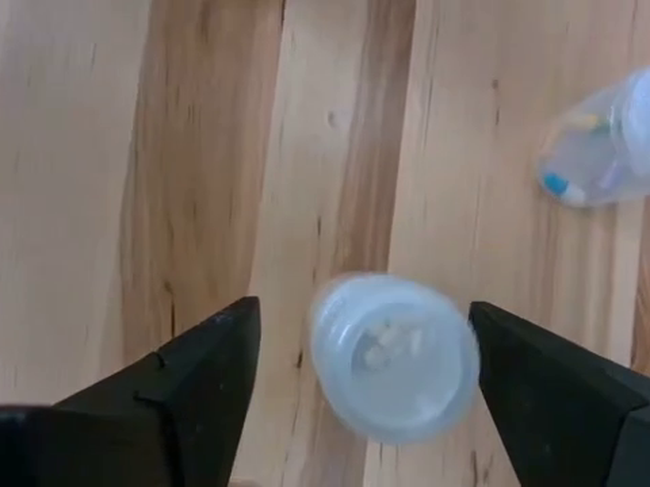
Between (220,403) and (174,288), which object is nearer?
(220,403)

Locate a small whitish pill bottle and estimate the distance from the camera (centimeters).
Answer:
[393,355], 8.4 centimeters

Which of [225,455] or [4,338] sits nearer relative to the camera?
[225,455]

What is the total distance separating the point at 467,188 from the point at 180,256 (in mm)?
96

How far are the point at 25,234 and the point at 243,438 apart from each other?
0.094 m

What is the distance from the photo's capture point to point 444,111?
14.7 centimetres

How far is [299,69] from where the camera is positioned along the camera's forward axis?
0.145 m

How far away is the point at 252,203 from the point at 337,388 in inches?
2.92

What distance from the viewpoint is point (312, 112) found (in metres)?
0.145

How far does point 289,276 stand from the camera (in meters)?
0.141

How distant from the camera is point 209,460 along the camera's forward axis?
2.96 inches

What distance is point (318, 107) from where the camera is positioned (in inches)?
5.70

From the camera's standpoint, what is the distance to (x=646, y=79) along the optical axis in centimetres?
10.5

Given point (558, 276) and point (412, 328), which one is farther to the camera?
point (558, 276)

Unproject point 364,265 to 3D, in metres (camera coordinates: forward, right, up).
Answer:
(0.143, 0.013, -0.007)

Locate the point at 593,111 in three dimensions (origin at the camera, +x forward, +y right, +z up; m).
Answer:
(0.128, 0.080, 0.039)

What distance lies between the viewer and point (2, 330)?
135 millimetres

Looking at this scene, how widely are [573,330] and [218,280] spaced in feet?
0.389
